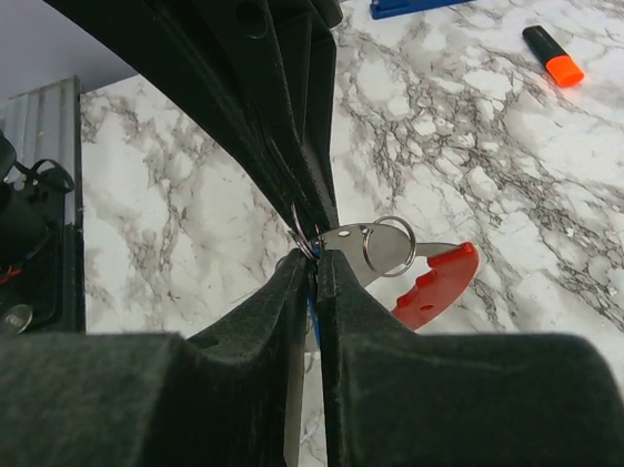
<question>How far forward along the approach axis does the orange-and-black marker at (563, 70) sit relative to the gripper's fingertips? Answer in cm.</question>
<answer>30.9 cm</answer>
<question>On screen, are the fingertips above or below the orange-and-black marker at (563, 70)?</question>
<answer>below</answer>
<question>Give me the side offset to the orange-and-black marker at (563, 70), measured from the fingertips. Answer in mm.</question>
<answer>right by 250 mm</answer>
